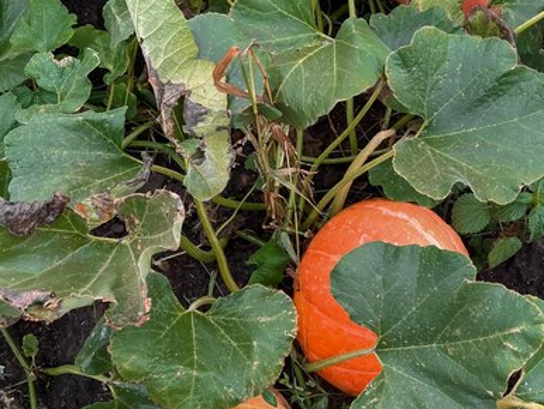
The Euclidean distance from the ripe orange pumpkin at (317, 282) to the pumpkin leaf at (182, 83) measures thirty-six centimetres.
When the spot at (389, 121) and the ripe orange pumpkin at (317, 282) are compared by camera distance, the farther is the spot at (389, 121).
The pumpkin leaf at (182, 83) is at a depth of one hundred eighty-two centimetres.
